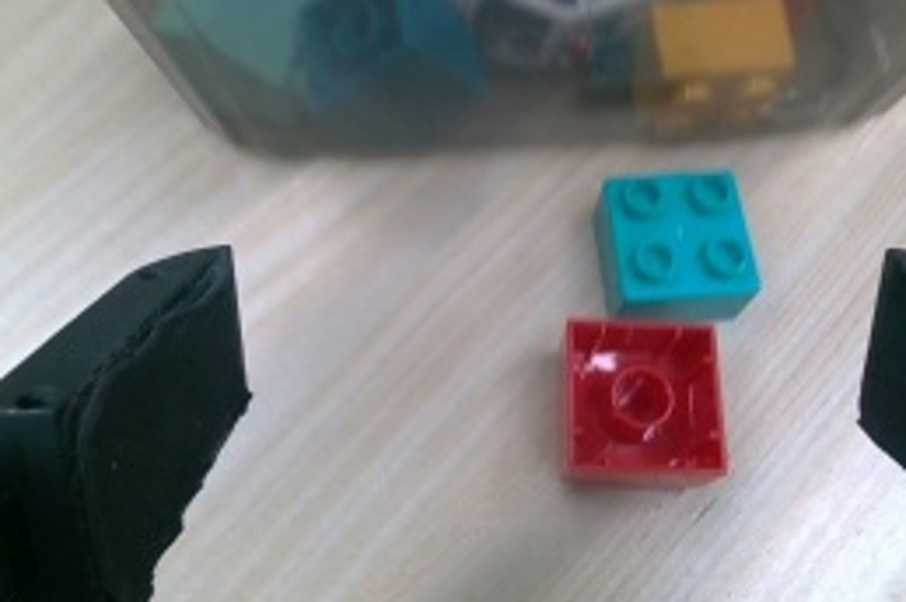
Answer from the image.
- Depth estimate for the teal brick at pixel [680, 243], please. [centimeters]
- Around 17.5 cm.
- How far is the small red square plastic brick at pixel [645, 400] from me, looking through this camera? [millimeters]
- Somewhere near 161 mm.
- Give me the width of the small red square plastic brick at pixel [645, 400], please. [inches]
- Somewhere near 1.3 in.
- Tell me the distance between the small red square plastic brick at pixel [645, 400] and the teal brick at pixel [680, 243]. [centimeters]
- Around 3.8 cm, point to point.
